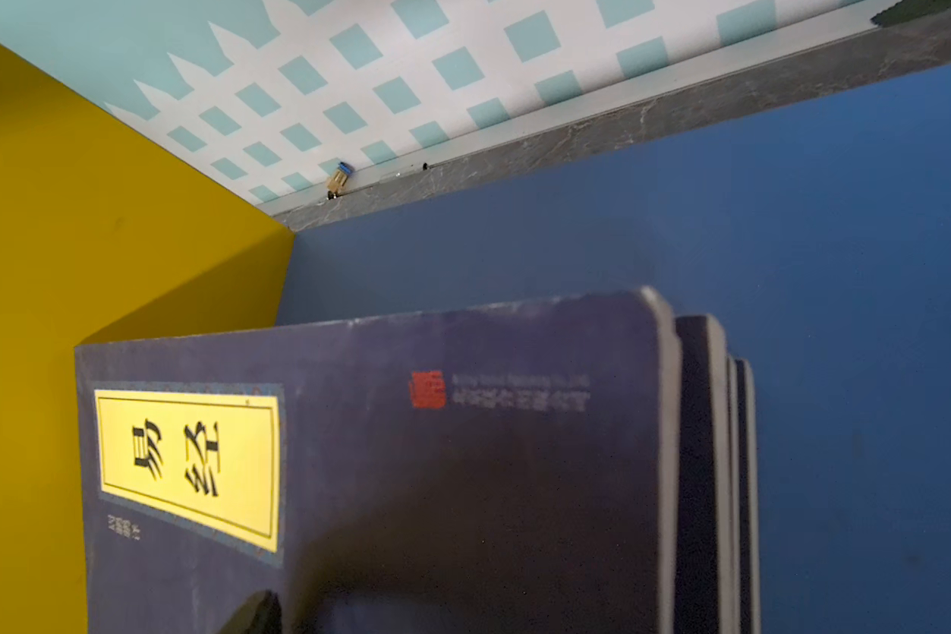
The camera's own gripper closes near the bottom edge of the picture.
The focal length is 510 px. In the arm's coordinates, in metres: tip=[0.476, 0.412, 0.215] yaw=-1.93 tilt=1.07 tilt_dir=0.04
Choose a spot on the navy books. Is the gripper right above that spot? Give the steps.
Navy books: pixel (460, 531)
Spot straight below the gripper: (421, 627)
Offset right in the picture ≈ 0.023 m
Offset up in the picture ≈ 0.011 m
Picture right, in the arm's axes = (cos(yaw), sin(yaw)) = (cos(-1.93), sin(-1.93)) = (-0.352, -0.936)
Picture up, in the arm's axes = (-sin(yaw), cos(yaw)) = (0.936, -0.352)
Move = offset right × picture right + offset up × picture up = 0.023 × (-0.352, -0.936) + 0.011 × (0.936, -0.352) = (0.002, -0.025) m
New position = tip + move = (0.476, 0.412) + (0.002, -0.025) = (0.478, 0.387) m
Distance to move = √(0.002² + (-0.025)²) = 0.025 m
Lined up (within 0.02 m)? 0.025 ≥ 0.02, so no
